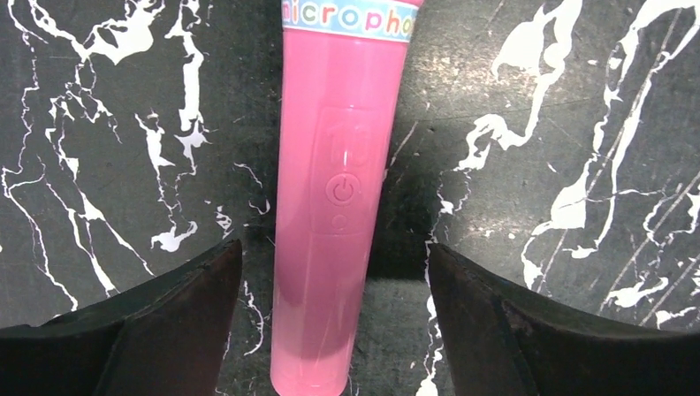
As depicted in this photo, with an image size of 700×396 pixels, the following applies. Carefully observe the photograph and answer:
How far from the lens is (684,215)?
0.143m

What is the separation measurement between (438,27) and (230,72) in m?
0.073

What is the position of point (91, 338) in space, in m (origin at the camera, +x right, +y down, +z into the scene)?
(-0.042, 0.023, 0.060)

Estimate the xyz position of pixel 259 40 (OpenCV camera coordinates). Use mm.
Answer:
(-31, -54, 130)

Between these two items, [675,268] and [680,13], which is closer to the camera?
[680,13]

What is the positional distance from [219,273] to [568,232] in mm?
130

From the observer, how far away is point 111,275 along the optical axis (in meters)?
0.165

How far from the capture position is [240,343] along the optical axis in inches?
6.85

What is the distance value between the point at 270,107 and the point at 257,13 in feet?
0.101

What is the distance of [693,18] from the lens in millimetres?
122

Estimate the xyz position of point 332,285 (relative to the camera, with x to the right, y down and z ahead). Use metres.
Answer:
(-0.006, 0.029, 0.123)

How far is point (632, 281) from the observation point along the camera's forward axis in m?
0.153

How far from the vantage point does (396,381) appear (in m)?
0.177

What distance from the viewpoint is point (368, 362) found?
0.174 metres

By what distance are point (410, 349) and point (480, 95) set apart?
11.1cm

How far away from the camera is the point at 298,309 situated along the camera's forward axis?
0.419ft

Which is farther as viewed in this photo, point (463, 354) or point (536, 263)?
point (536, 263)

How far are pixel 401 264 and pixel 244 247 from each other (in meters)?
0.065

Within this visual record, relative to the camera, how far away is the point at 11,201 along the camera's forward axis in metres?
0.156
